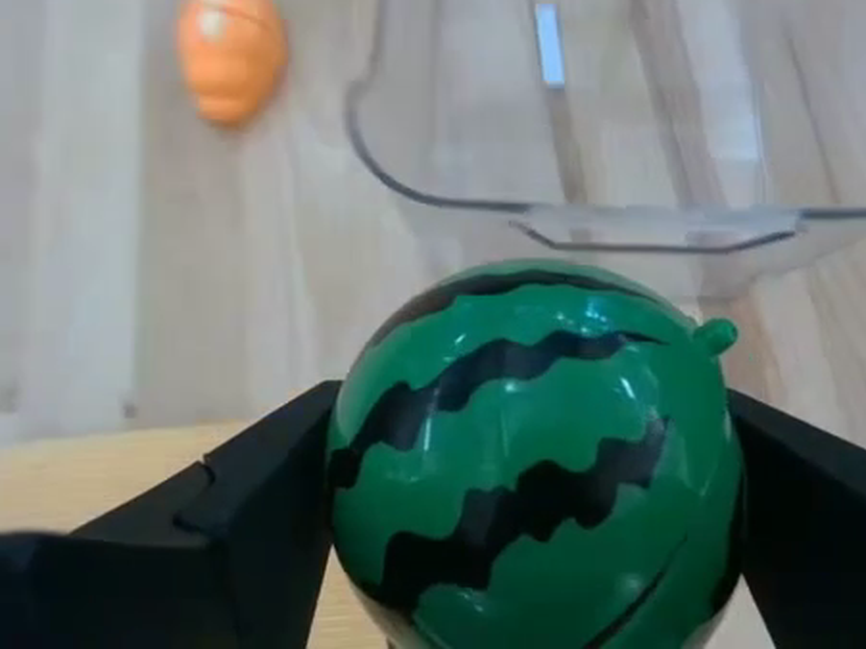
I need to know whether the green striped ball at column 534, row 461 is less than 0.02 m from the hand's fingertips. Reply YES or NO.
NO.
